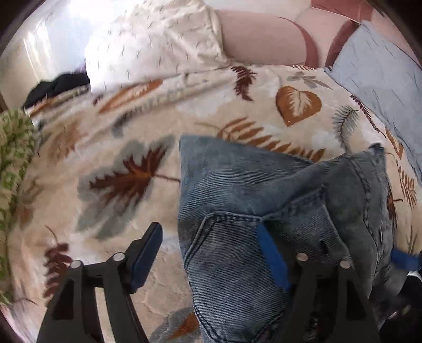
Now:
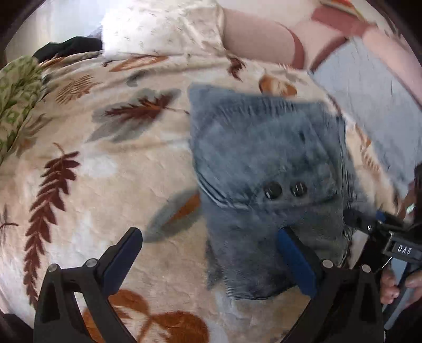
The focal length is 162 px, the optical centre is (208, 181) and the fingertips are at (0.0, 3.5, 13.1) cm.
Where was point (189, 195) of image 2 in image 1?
[187, 312]
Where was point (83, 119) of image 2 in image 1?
[70, 192]
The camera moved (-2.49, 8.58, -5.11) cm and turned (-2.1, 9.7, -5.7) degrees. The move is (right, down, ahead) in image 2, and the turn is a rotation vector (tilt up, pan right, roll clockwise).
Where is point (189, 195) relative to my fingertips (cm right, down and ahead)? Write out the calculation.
Match in image 1: (187, 312)
Lens distortion: too large to triangulate
Depth by eye ≈ 14.6 cm
Right of the camera = (x - centre x) × depth / focal length = (189 - 208) × 14.6 / 162 = -1.7 cm
Down from the camera = (y - centre y) × depth / focal length = (195 - 181) × 14.6 / 162 = 1.3 cm
From the fingertips = (right, down, depth) - fingertips = (-1.7, 1.3, 14.6) - (0.0, 3.5, 13.1) = (-1.7, -2.2, 1.5) cm
Between the fingers? no
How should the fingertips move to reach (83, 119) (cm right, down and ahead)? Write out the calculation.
Match in image 1: (70, 192)
Lens distortion: too large to triangulate
Depth by eye ≈ 17.8 cm
Right of the camera ≈ -18.9 cm
Down from the camera ≈ -9.4 cm
From the fingertips = (right, down, depth) - fingertips = (-18.9, -9.4, 17.8) - (0.0, 3.5, 13.1) = (-18.9, -12.9, 4.7) cm
Between the fingers? no
